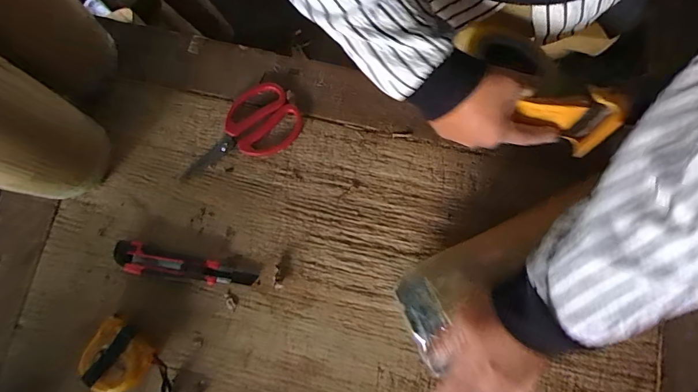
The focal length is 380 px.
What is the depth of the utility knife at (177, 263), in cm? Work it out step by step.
Edge pixels: (113, 249), (253, 284)
Physical span across the line of sight: about 19.1 cm
Apparent span = sqrt((253 - 113)^2 + (284 - 249)^2) = 144 px
Distance = focal length * physical span / apparent span = 380 * 19.1 / 144 = 50.4 cm
